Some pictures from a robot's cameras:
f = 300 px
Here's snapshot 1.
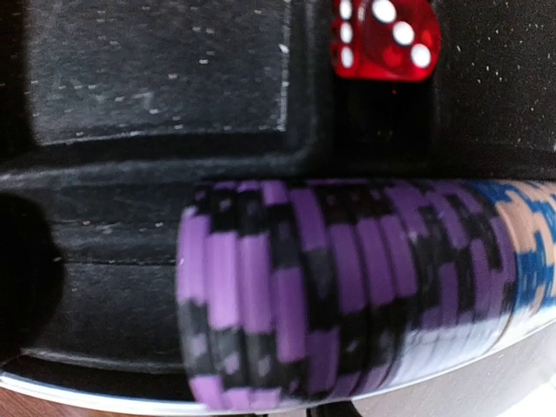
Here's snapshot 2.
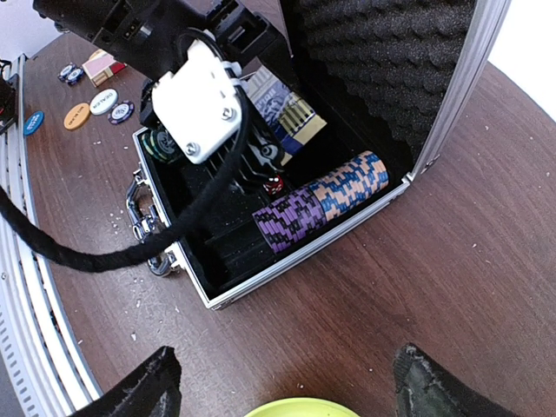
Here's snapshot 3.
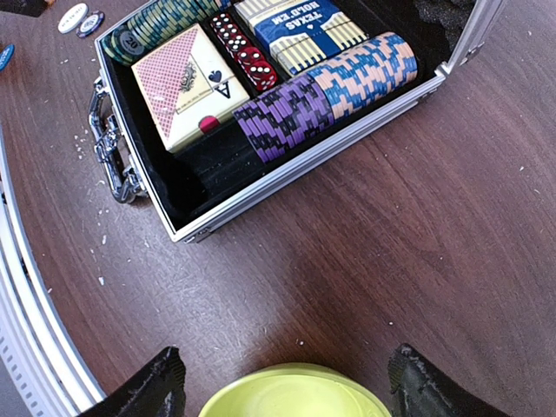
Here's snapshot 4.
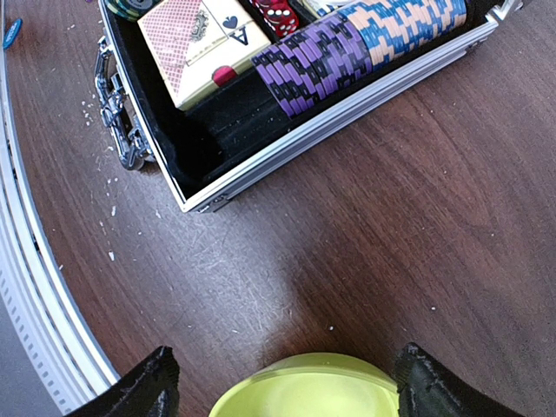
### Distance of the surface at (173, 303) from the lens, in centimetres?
17.8 cm.

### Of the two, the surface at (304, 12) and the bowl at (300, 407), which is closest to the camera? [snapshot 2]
The bowl at (300, 407).

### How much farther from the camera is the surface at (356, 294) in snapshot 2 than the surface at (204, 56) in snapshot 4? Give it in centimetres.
9.4 cm.

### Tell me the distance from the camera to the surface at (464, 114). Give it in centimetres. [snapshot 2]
32.5 cm.

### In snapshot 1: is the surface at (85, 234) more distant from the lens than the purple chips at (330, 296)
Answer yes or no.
Yes.

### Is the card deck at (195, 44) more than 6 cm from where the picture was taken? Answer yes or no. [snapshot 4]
Yes.

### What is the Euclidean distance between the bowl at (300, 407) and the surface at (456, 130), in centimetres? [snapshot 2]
34.3 cm.

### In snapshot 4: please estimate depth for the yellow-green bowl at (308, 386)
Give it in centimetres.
15.4 cm.

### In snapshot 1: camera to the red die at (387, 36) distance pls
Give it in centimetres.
4.2 cm.

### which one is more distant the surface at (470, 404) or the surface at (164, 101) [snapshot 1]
The surface at (470, 404).

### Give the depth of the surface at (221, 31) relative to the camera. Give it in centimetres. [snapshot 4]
14.9 cm.

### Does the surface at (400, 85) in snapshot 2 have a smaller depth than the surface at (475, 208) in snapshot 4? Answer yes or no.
No.

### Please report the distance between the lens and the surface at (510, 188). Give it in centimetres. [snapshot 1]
4.9 cm.

